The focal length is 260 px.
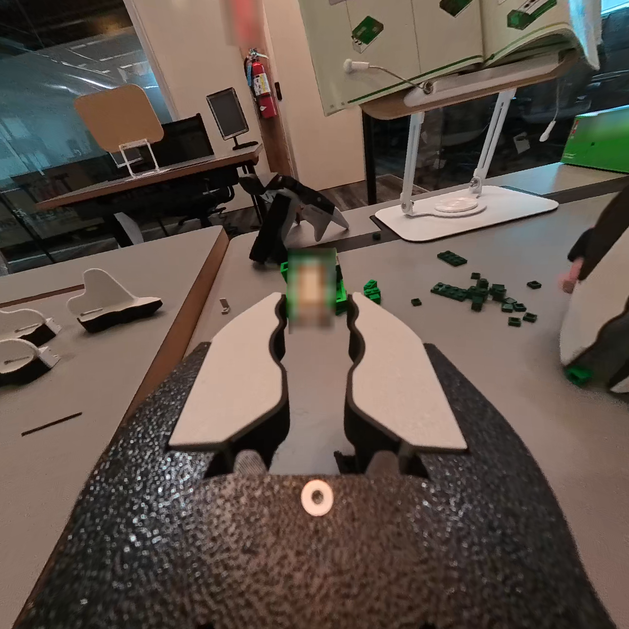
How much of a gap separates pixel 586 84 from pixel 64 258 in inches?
228.55

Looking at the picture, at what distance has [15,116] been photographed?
9.642 feet

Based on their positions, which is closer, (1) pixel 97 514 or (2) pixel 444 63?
(1) pixel 97 514

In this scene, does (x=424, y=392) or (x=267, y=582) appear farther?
(x=424, y=392)

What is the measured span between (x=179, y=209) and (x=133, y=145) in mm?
622

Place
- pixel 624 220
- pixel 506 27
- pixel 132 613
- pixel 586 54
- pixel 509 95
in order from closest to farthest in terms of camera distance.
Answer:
pixel 132 613
pixel 624 220
pixel 506 27
pixel 586 54
pixel 509 95

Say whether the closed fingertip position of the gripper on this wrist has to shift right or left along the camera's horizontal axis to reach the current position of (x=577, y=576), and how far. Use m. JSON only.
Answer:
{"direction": "right", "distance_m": 0.043}

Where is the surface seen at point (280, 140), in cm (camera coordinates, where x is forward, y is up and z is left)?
(208.5, 137.8, 26.8)

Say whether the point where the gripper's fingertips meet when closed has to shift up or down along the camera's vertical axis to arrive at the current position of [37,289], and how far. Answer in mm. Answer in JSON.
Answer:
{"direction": "up", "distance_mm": 32}

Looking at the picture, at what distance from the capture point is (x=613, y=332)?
194 mm

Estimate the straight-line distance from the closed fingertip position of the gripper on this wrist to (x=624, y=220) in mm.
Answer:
179

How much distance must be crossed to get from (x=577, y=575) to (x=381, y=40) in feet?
1.310

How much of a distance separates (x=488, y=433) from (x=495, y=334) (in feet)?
0.599

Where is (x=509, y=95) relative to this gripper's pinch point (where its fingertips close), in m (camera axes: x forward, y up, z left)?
(0.220, 0.293, -0.268)

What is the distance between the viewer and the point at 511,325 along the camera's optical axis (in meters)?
0.217

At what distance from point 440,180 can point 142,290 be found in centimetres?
324.6

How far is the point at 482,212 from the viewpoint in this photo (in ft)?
1.305

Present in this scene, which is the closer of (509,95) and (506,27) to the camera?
(506,27)

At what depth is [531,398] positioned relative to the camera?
0.167 metres

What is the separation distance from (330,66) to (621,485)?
400mm

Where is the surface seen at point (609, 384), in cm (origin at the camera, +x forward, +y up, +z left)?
(16.1, -4.3, -17.9)

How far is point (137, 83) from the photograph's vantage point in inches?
113.56

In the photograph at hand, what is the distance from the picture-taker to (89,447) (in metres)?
0.164

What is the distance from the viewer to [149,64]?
8.907 feet

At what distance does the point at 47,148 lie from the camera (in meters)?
3.137

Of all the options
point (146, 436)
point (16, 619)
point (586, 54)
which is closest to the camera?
point (146, 436)

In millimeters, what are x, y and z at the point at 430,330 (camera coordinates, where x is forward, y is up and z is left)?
(230, -14, -101)
